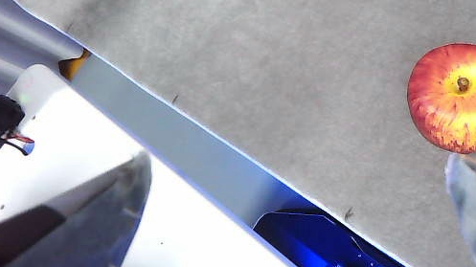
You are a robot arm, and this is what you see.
The apple sits 27.6 centimetres from the camera.
Horizontally, the apple is offset from the gripper to the right.
